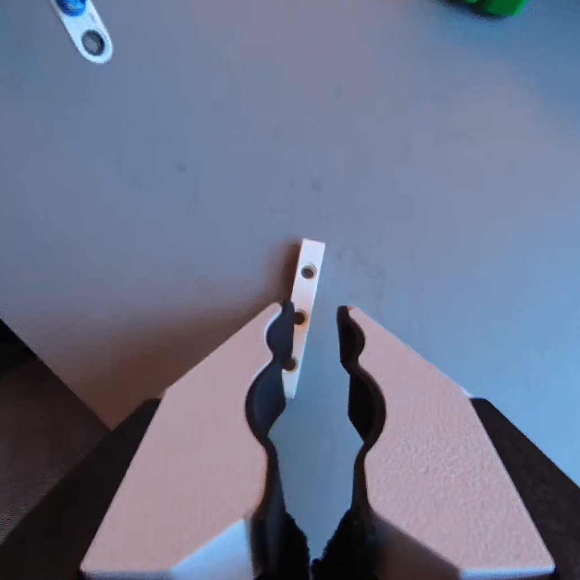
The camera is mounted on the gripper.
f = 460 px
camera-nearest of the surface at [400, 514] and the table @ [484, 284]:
The surface at [400, 514]
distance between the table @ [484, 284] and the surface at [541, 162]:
2.0 inches
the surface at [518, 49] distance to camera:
7.2 inches
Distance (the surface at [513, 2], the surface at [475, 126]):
1.6 inches
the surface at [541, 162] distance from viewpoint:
6.9 inches
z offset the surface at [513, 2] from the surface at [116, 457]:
3.7 inches
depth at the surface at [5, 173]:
6.7 inches
